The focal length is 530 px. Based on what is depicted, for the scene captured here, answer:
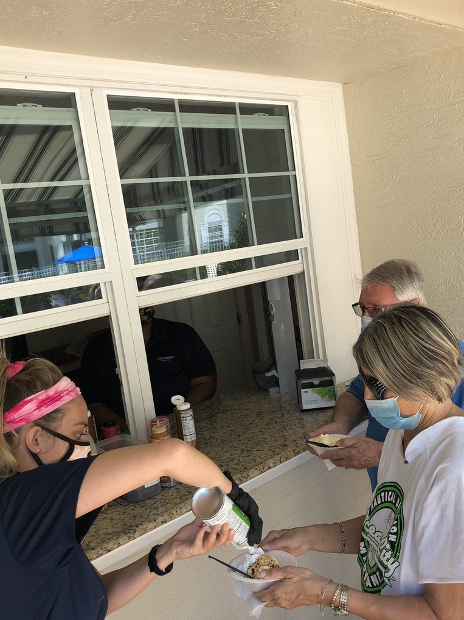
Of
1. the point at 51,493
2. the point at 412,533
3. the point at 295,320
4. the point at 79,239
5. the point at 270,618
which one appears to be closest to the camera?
the point at 51,493

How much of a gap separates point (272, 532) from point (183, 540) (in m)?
0.36

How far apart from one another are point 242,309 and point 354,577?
2.55m

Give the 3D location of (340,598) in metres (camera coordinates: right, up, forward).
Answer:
(0.24, -0.65, 1.19)

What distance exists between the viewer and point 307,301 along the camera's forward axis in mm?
2559

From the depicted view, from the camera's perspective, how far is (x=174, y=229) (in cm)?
204

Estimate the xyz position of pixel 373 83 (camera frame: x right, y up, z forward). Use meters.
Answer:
(0.66, 1.05, 2.49)

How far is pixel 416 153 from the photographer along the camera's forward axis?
7.92 feet

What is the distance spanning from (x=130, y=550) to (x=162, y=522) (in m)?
0.12

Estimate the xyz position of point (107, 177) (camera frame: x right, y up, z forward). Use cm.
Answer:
(-42, 45, 183)

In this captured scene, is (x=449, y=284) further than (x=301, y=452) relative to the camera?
Yes

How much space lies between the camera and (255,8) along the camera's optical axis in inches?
59.1

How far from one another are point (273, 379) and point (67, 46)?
1.71m

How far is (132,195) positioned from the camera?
1919 mm

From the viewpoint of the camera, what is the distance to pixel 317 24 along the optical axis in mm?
1701

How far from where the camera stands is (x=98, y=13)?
141 centimetres

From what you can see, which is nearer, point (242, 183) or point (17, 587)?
point (17, 587)

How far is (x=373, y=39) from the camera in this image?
1965 millimetres

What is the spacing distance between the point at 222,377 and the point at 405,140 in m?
2.68

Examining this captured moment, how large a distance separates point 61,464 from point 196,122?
5.02 feet

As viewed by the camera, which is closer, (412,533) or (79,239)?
(412,533)

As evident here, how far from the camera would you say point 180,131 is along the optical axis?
203 cm

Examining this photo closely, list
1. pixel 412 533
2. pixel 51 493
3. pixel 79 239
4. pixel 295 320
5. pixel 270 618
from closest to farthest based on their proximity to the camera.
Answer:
pixel 51 493 → pixel 412 533 → pixel 79 239 → pixel 270 618 → pixel 295 320
